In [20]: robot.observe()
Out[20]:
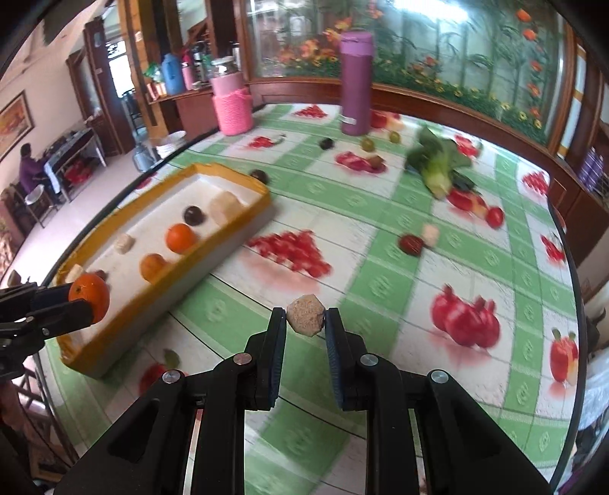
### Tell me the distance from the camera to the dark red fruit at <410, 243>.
0.222 m

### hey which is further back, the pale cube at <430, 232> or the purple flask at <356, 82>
The purple flask

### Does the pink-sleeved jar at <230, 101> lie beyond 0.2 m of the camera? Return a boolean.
True

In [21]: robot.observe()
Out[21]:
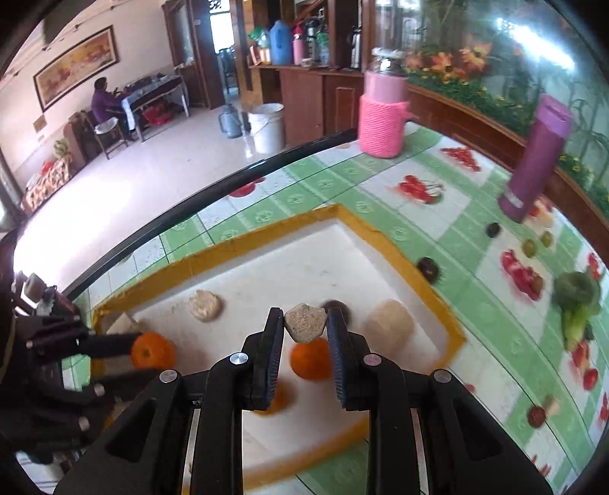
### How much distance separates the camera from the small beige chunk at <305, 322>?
0.117 m

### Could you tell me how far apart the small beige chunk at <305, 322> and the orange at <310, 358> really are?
0.052 m

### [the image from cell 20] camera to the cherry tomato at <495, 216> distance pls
0.242 m

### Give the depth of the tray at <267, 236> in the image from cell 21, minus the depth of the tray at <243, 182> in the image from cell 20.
-0.042 m

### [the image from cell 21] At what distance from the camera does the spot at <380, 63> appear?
0.241 m

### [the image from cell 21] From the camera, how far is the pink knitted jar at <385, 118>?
0.294 m

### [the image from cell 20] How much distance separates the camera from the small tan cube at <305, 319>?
0.119 m

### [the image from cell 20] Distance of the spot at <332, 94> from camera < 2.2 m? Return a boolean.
True

